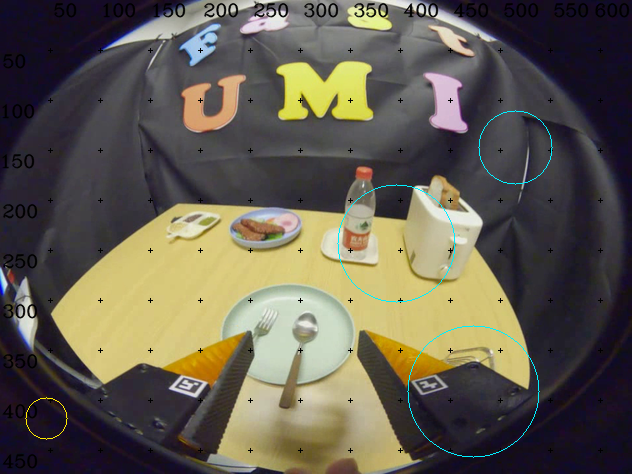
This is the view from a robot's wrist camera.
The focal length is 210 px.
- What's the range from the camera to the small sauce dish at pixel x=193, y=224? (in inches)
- 24.2 inches
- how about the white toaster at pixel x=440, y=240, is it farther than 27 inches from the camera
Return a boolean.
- false
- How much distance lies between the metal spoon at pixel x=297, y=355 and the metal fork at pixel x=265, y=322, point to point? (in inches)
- 3.5 inches
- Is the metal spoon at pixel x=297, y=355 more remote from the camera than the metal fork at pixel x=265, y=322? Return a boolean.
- false
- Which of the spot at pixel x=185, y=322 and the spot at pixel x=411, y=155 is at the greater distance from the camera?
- the spot at pixel x=411, y=155
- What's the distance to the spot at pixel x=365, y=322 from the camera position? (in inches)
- 13.1 inches
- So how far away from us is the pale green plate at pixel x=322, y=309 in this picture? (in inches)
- 13.8 inches
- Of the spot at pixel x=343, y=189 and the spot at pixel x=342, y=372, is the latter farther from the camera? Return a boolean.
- false
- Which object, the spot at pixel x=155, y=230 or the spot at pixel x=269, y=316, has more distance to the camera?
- the spot at pixel x=155, y=230
